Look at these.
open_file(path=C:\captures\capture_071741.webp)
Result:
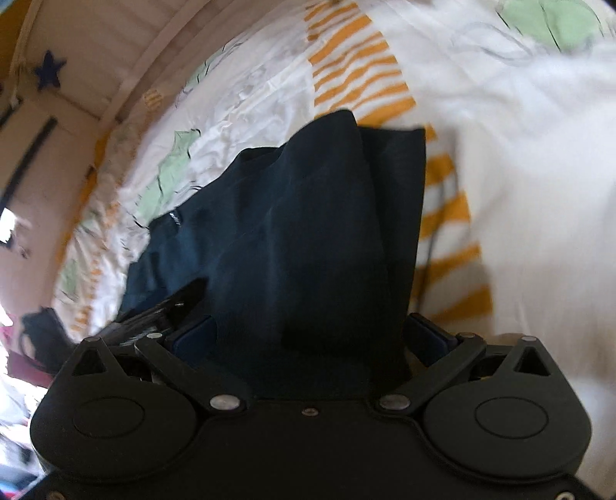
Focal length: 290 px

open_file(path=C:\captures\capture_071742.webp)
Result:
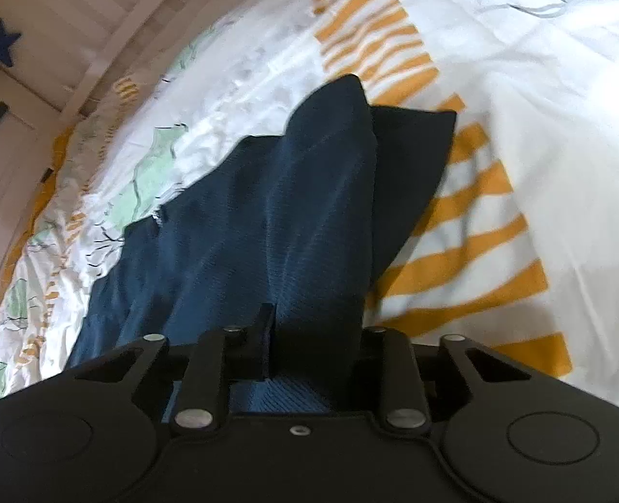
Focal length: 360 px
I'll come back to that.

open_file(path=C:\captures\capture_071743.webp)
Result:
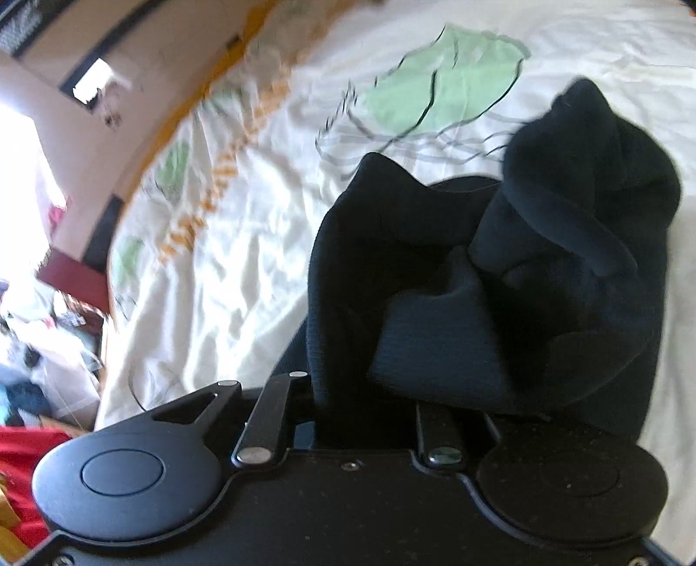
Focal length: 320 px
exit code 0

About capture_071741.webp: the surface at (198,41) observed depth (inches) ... 34.3
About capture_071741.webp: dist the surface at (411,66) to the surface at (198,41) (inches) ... 44.3
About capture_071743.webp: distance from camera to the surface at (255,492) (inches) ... 1.8
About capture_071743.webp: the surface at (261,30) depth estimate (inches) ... 31.8
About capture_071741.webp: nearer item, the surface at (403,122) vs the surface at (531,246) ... surface at (531,246)
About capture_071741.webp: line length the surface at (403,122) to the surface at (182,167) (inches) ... 16.3
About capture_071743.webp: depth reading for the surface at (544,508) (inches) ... 1.5
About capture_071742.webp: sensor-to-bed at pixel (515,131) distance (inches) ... 5.5
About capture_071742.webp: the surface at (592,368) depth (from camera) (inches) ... 3.5
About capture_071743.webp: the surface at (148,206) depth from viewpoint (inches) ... 23.9
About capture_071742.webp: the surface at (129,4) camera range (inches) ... 37.3
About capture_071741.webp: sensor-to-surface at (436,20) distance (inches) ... 7.3
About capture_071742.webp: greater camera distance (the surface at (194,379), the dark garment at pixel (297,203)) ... dark garment at pixel (297,203)
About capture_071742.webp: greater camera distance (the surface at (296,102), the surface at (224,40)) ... surface at (224,40)
